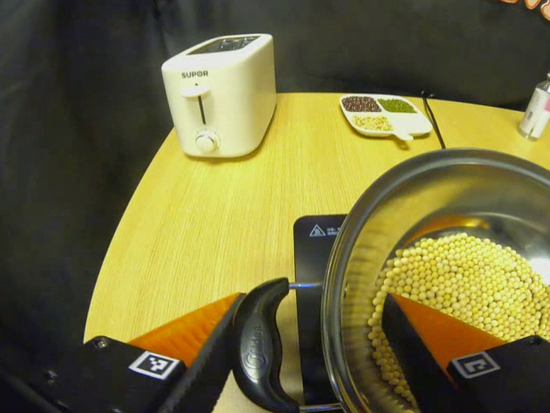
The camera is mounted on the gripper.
> Tell me how far into the scene the black side handle @ (264, 348) sits, measured from the camera. In cm, please. Reply in plain English.
The depth of the black side handle @ (264, 348) is 10.9 cm.
> How far does the camera sit from the surface at (121, 36) (cm)? Reply in plain English.
From where the picture was taken, the surface at (121, 36) is about 34.1 cm away.
> What's the distance from my viewpoint to the surface at (481, 24) (cm)? Reply in plain English.
The scene depth at the surface at (481, 24) is 31.8 cm.
> Can you tell how far the surface at (196, 36) is from the camera (cm)? Reply in plain English.
Relative to the camera, the surface at (196, 36) sits at a depth of 45.6 cm.
